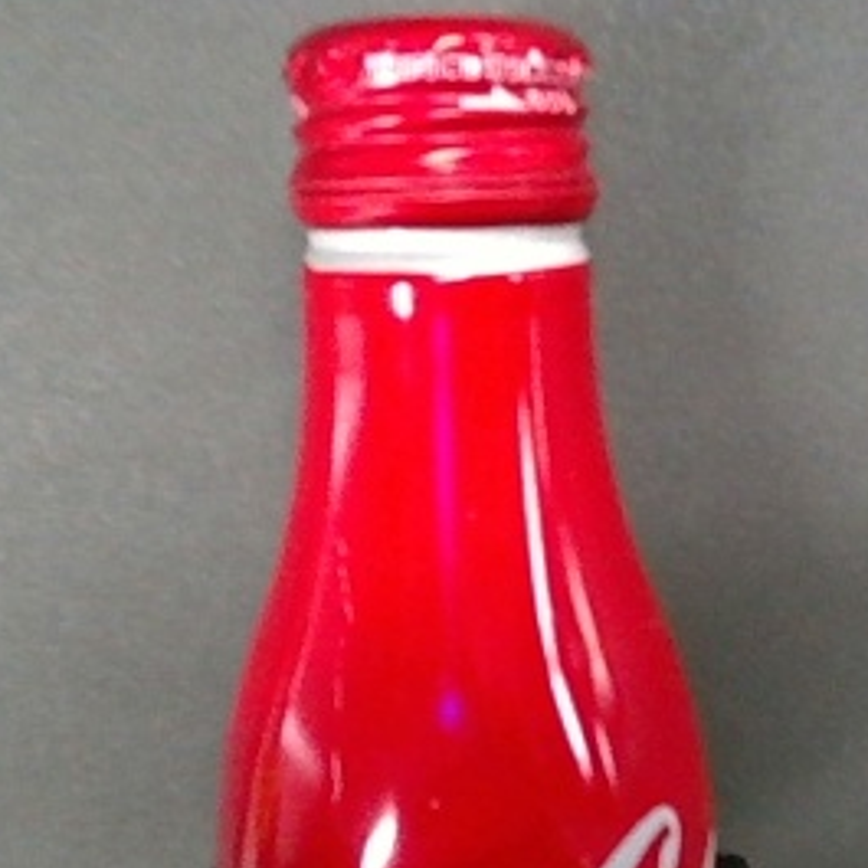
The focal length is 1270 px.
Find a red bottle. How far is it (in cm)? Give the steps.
Position in the image: (470, 800)
Edge pixels: (257, 641), (673, 641)
Span in pixels = 673 - 257 = 416 px
Physical span ≈ 4.0 cm
Depth = focal length × physical span / span in pixels = 1270 × 4.0 / 416 = 12.2 cm
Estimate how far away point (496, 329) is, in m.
0.112
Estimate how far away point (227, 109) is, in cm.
14.5
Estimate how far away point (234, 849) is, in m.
0.121
